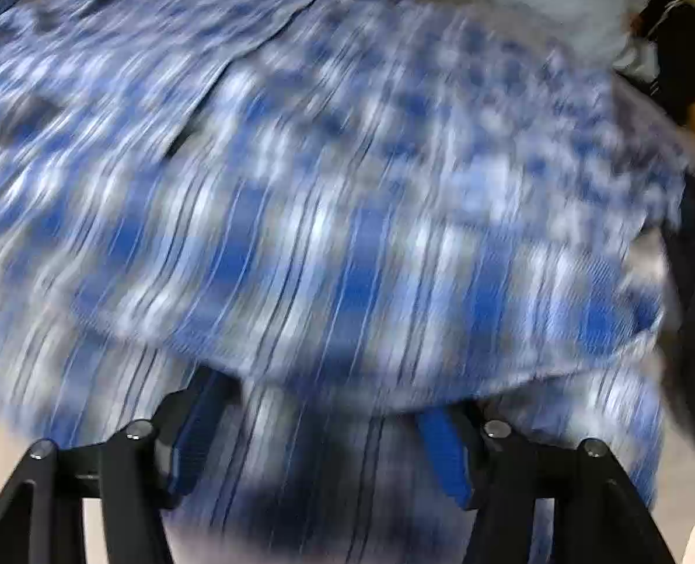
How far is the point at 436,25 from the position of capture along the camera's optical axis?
0.296 metres

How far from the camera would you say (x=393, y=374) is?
10.8cm

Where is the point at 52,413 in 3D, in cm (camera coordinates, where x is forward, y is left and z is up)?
(9.3, 10.8, -5.1)

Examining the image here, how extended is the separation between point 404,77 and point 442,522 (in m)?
0.264

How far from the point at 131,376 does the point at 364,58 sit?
25.7 cm

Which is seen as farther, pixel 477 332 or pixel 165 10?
pixel 165 10

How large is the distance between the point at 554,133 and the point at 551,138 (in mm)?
10

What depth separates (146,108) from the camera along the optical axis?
0.186m

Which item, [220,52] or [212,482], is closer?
[212,482]

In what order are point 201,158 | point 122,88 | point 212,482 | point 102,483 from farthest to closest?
point 122,88, point 201,158, point 212,482, point 102,483

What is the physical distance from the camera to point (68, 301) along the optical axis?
0.368 feet

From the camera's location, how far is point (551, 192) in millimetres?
179

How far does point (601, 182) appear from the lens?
0.596ft

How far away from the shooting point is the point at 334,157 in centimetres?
17.6

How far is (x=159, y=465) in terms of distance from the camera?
0.064 metres

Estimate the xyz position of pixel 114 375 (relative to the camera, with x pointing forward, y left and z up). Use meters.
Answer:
(0.107, 0.083, -0.035)

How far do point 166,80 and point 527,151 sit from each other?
0.830 ft
